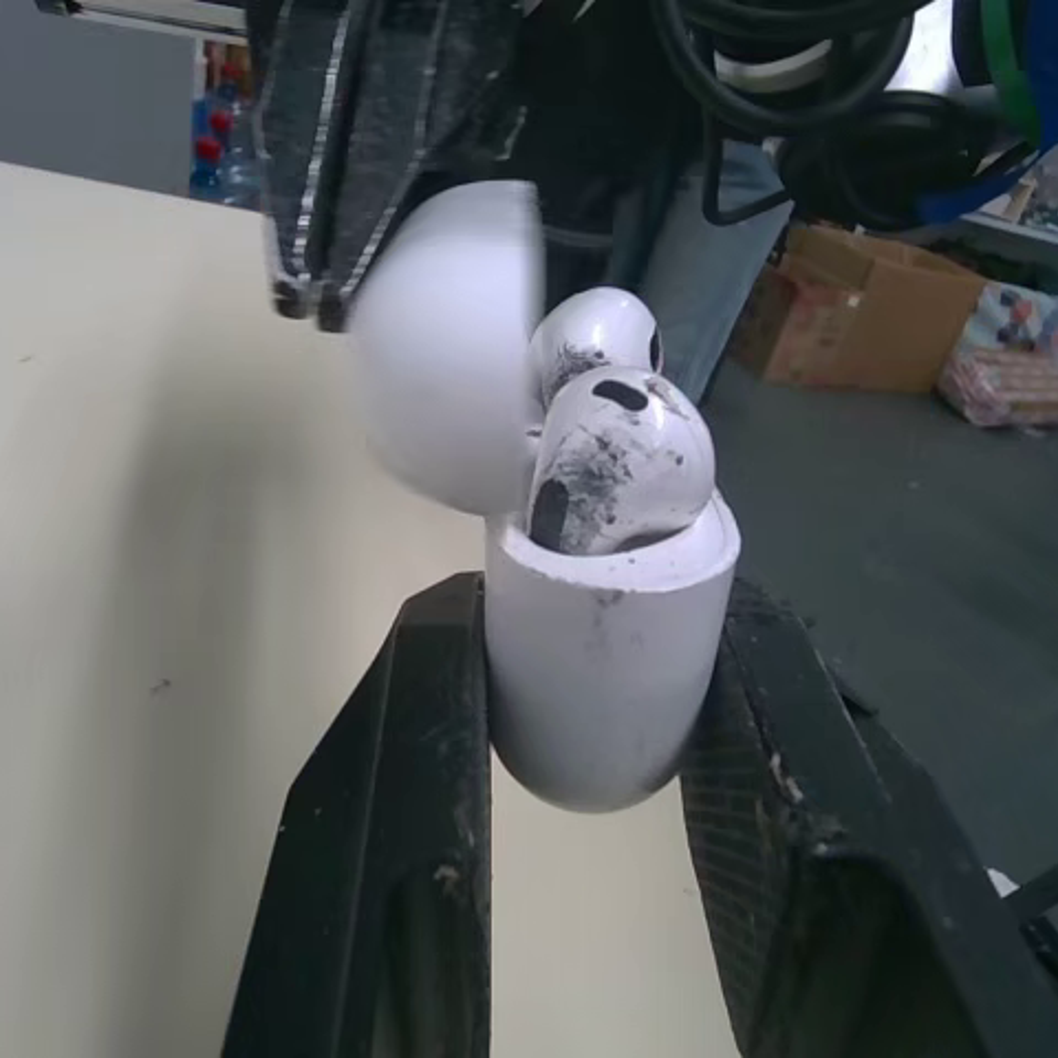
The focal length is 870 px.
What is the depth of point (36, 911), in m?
0.146
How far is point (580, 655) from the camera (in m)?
0.065
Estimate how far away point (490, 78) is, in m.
0.087
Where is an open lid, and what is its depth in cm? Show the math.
Pixel: (439, 351)
Edges: (437, 499), (448, 191)
Size in pixels = sqrt((448 - 437)^2 + (499 - 191)^2) = 308 px
Real size: about 2.7 cm
Distance from the camera = focal length * real size / size in pixels = 870 * 2.7 / 308 = 7.6 cm
